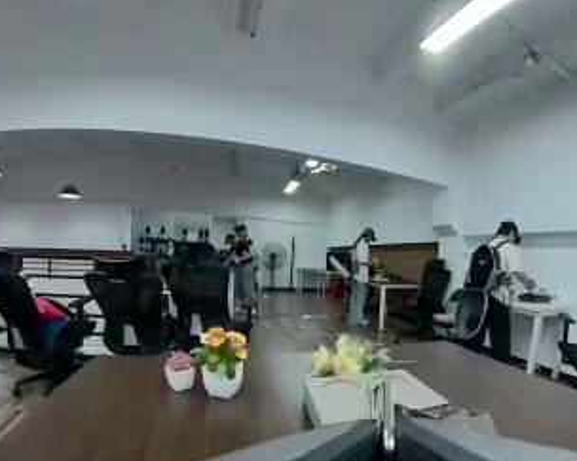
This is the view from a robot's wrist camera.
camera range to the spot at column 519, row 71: 6.5 feet
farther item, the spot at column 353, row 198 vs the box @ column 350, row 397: the spot at column 353, row 198
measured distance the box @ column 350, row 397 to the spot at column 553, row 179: 9.3 feet
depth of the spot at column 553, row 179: 6.2 feet
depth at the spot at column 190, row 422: 1.5 feet
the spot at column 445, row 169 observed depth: 10.5 feet
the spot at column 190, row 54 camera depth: 9.3 feet
